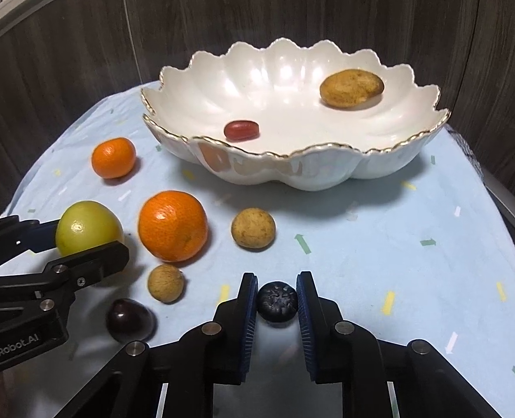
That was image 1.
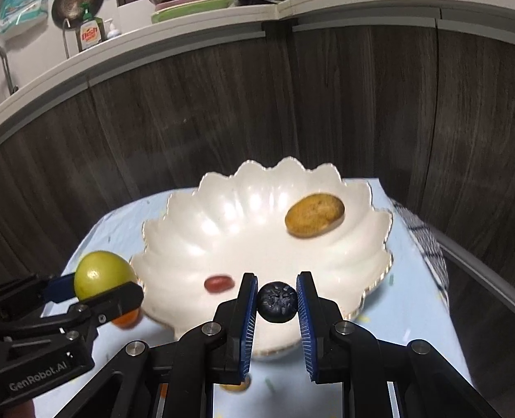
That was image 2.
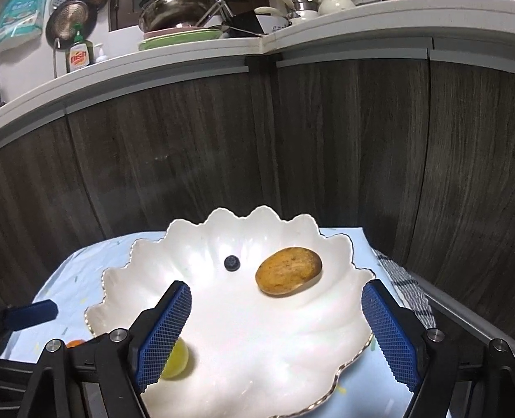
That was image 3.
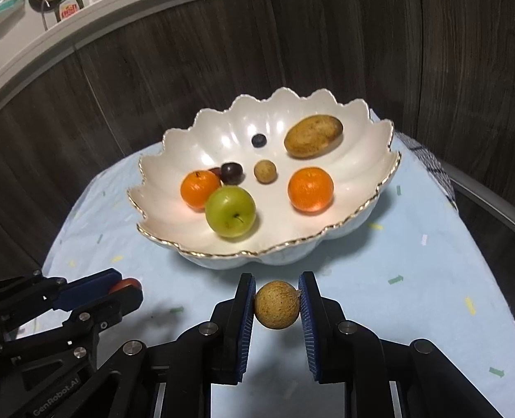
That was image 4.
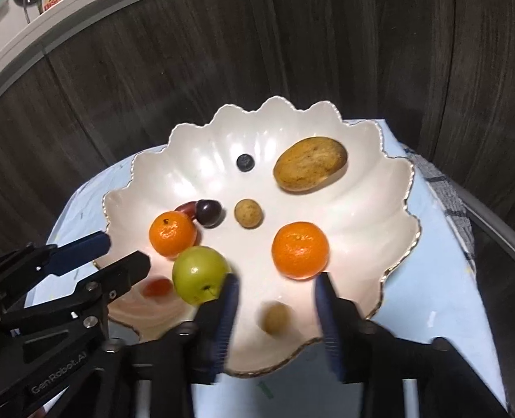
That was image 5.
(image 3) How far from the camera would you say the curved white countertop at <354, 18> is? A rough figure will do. Depth: 25 centimetres.
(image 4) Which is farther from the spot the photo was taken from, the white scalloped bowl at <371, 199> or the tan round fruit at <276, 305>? The white scalloped bowl.
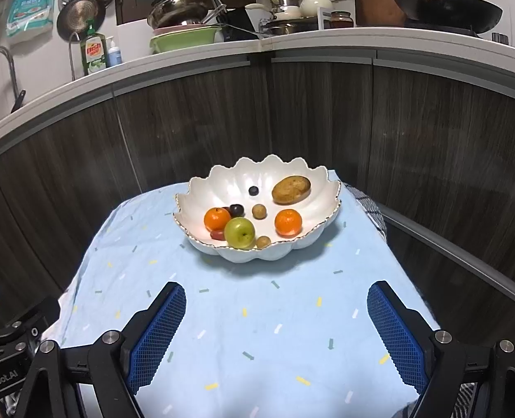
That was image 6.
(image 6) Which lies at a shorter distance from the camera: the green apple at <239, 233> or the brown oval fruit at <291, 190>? the green apple
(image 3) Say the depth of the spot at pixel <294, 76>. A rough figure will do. 45 centimetres.
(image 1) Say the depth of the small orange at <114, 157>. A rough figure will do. 20 centimetres.
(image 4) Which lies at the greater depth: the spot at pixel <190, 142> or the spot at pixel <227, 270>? The spot at pixel <190, 142> is the more distant one.
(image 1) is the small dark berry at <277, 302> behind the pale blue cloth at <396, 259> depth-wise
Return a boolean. False
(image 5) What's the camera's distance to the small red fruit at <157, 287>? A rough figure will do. That's 21 centimetres.
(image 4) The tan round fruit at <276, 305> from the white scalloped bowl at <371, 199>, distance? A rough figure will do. Looks like 10 centimetres.
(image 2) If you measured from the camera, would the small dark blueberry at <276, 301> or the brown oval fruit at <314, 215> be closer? The nearer one is the small dark blueberry.
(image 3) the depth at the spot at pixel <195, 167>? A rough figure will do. I'd estimate 54 centimetres.
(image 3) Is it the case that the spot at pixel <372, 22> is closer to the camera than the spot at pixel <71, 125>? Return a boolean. True
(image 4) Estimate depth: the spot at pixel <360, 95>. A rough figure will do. I'd estimate 42 centimetres.
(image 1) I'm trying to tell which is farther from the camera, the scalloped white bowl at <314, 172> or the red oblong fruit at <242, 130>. The red oblong fruit.
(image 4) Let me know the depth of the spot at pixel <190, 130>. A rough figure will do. Looks like 34 centimetres.
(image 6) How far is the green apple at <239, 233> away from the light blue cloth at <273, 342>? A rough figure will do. approx 17 centimetres
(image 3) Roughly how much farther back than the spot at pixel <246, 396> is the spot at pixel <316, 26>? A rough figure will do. About 14 centimetres.
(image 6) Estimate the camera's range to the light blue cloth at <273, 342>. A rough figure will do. The depth is 27 centimetres.
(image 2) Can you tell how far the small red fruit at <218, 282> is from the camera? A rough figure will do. Estimated at 27 centimetres.
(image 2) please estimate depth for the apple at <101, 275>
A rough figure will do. Its depth is about 14 centimetres.
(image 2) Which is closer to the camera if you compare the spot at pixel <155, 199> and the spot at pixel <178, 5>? The nearer one is the spot at pixel <155, 199>.
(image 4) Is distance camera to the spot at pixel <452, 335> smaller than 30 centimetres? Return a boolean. True
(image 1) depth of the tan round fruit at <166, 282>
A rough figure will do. Looks like 13 centimetres.
